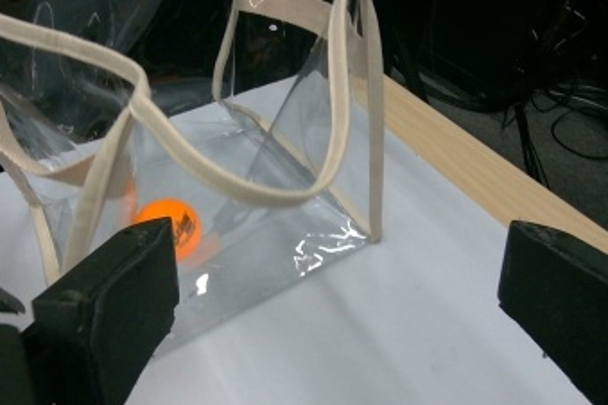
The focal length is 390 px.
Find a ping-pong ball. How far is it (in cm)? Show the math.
Location: (189, 232)
Edge pixels: (149, 203), (196, 244)
Size in the image = √((196 − 149)² + (244 − 203)²) = 62 px
True size ≈ 3.9 cm
Distance = focal length × true size ÷ size in the image = 390 × 3.9 ÷ 62 = 24.5 cm
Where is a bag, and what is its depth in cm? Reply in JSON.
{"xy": [221, 149], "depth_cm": 42.2}
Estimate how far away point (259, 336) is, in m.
0.287
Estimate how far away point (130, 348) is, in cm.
7.0
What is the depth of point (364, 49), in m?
0.227
